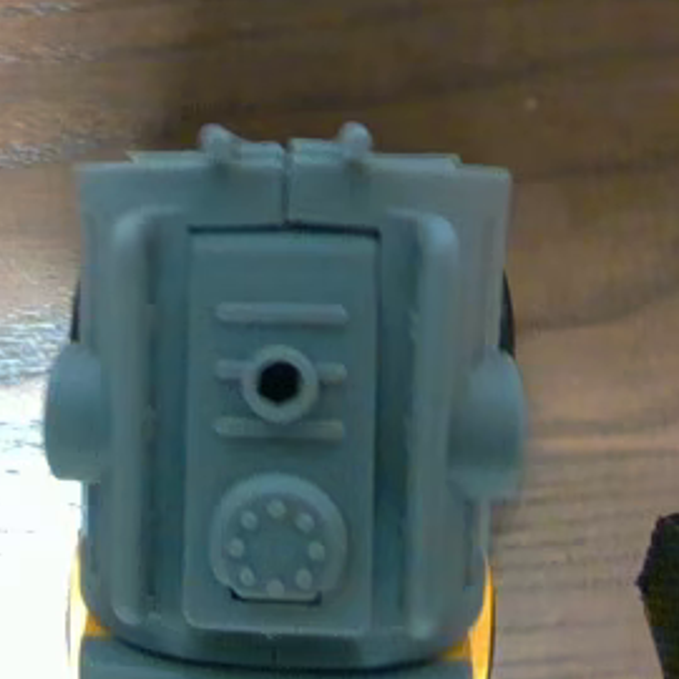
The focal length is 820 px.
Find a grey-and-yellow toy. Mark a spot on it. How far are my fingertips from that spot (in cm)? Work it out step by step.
Where the fingertips would meet: pixel (252, 570), depth ≈ 9.5 cm
Grey-and-yellow toy: pixel (287, 401), depth ≈ 7.6 cm
Forward = object depth - fingertip depth = 7.6 - 9.5 = -1.9 cm
Right of the fingertips ≈ 0.3 cm
Down from the fingertips ≈ -2.3 cm
Straight-line distance = √(forward² + right² + down²) = √((-1.9)² + 0.3² + (-2.3)²) = 3.0 cm
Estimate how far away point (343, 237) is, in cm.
7.6
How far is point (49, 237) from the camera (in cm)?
14.5
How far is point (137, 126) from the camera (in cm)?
14.1
